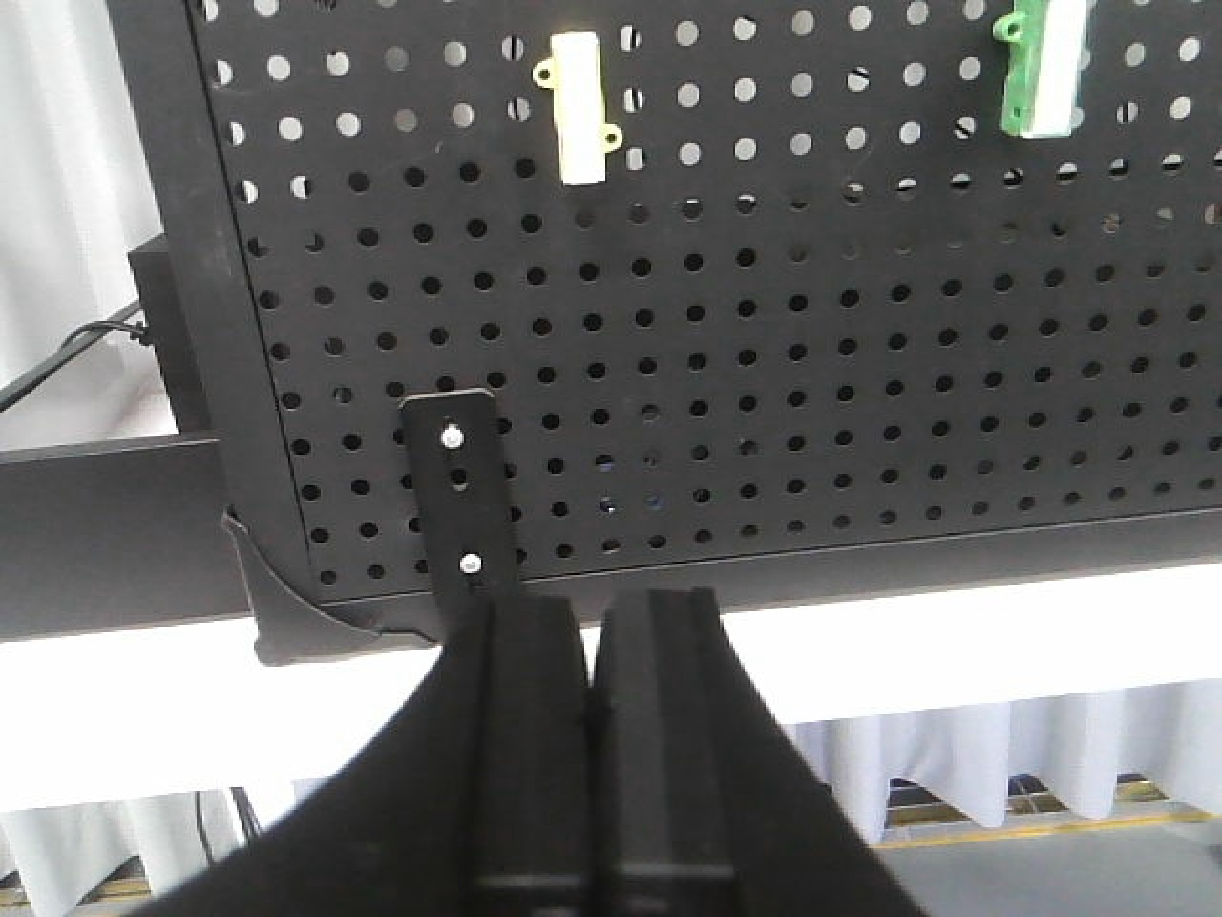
Q: What's the grasp width for the small black bracket?
A: ~3.0cm
Q: Which of these two is further from the camera: the small black bracket, the cream switch?
A: the small black bracket
